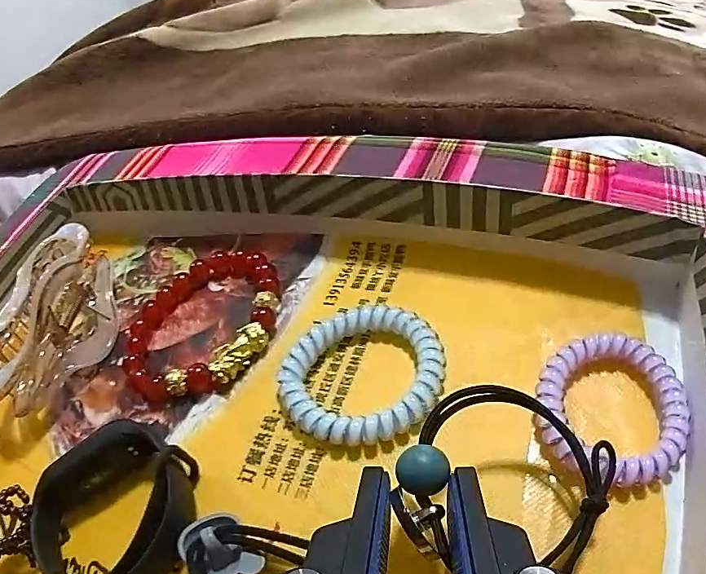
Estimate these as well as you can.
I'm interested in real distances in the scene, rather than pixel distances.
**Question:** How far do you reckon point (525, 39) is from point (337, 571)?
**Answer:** 56.7 cm

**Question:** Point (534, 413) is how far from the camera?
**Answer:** 14.3 cm

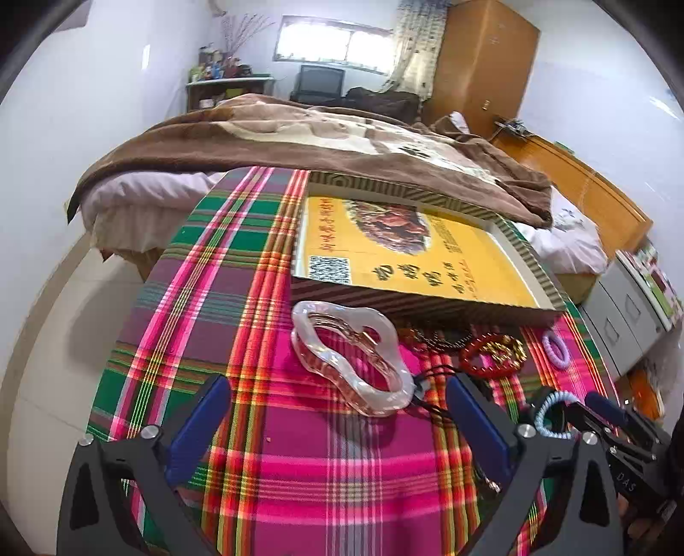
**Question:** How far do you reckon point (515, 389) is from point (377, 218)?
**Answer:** 26.1 cm

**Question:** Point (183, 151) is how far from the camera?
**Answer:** 45.2 cm

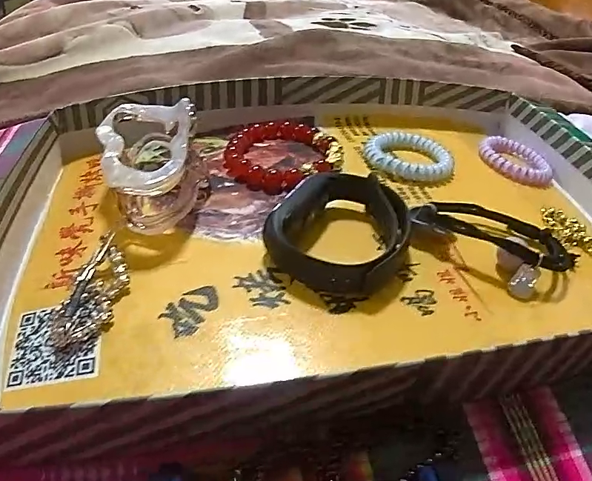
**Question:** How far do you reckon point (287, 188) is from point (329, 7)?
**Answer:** 109.9 cm

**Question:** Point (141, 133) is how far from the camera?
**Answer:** 23.3 cm

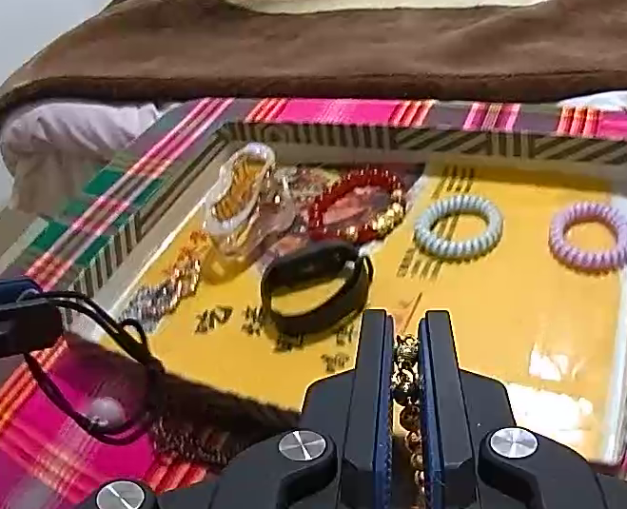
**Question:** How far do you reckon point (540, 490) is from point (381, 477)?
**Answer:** 2.4 cm

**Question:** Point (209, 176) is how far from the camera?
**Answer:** 46.9 cm

